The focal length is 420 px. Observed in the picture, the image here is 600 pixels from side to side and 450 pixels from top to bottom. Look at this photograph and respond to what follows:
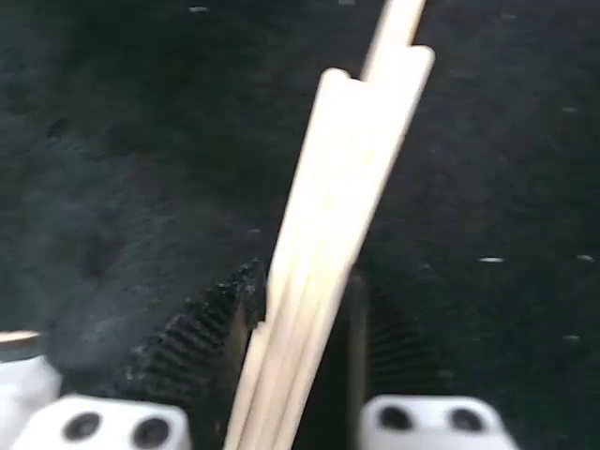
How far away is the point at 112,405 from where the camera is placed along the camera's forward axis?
0.077 m

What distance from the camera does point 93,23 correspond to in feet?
0.334

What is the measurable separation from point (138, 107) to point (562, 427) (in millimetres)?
148

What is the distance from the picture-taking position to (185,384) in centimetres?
8.7

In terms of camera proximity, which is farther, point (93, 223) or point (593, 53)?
point (93, 223)

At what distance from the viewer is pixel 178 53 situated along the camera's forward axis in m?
0.102

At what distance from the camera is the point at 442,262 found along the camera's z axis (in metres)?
0.112

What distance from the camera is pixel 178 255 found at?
0.392ft

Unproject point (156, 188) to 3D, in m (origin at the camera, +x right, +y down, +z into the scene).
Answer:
(-0.037, -0.008, 0.114)

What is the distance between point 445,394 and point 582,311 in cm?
5.5

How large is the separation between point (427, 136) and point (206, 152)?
5.5 centimetres

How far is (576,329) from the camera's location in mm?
114

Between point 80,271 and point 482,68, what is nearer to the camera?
point 482,68

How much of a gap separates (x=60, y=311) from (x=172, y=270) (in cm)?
3.9

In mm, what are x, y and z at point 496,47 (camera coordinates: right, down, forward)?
(44, -38, 94)

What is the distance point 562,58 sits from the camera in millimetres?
94

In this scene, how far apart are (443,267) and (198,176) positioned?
0.226 feet

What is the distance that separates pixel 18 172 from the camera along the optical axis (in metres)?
0.116

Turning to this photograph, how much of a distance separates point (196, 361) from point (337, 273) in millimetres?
40

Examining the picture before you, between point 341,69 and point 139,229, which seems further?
point 139,229

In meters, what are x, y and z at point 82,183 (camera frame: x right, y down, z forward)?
(-0.057, -0.010, 0.115)
